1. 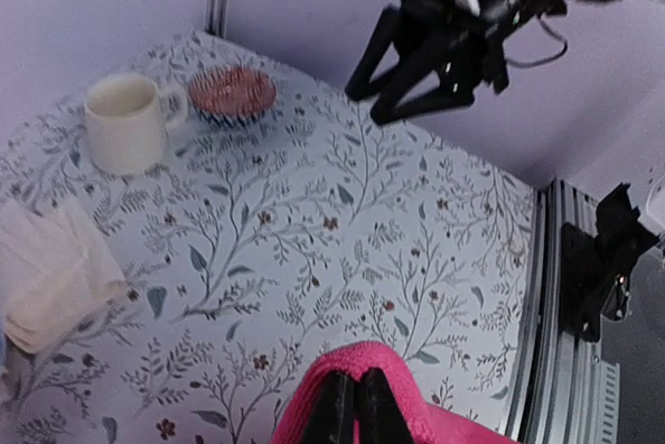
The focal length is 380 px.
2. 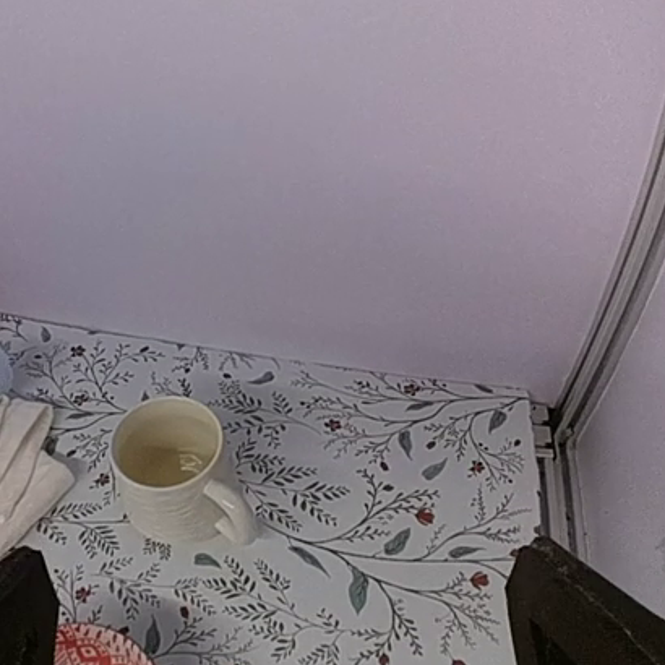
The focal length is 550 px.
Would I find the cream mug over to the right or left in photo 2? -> Left
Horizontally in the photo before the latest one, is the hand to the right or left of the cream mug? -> Right
